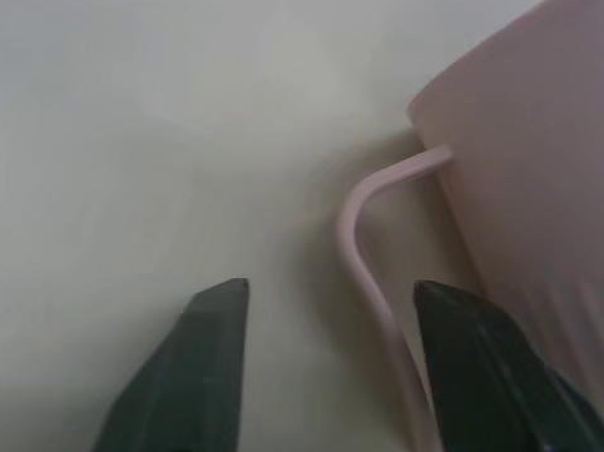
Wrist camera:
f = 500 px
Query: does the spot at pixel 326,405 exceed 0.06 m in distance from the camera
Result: yes
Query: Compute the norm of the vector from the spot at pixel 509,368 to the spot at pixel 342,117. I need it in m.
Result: approximately 0.075 m
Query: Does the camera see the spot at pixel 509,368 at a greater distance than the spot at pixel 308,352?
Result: no
